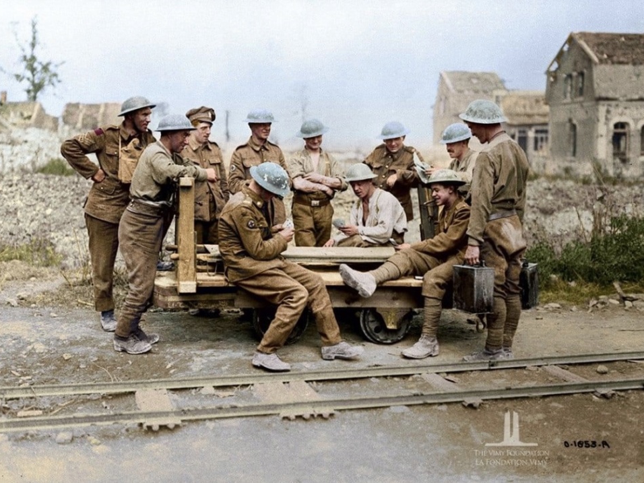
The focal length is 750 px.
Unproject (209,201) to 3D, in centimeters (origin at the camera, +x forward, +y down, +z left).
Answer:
(865, -47, 130)

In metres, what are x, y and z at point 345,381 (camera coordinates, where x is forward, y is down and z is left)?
(6.61, 1.24, -0.20)

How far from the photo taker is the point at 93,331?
8.16 meters

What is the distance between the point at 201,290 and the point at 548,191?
60.2ft

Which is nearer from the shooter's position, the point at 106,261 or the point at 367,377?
the point at 367,377

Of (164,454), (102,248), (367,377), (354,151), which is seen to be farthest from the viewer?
(354,151)

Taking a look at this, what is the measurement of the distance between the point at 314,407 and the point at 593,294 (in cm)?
590

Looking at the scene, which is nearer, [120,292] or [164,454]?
[164,454]

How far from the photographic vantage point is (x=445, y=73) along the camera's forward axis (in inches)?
1707

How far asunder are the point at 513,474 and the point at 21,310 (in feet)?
20.8

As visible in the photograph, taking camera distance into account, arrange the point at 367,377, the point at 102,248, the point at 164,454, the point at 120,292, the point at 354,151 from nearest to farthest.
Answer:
the point at 164,454 → the point at 367,377 → the point at 102,248 → the point at 120,292 → the point at 354,151

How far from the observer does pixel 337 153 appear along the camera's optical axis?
28289 millimetres

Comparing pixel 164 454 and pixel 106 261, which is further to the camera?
pixel 106 261

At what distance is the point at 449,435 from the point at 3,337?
4.85m

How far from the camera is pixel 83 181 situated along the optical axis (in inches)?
743

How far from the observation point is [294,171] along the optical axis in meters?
8.87

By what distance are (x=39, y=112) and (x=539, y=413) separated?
25.7 meters

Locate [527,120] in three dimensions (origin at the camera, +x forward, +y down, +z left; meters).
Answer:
(39.86, -6.44, -10.89)

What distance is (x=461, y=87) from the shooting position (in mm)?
42487

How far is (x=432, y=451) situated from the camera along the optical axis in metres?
5.21

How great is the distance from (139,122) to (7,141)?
17.0 meters

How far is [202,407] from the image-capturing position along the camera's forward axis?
5706 millimetres

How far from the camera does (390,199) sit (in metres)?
8.31
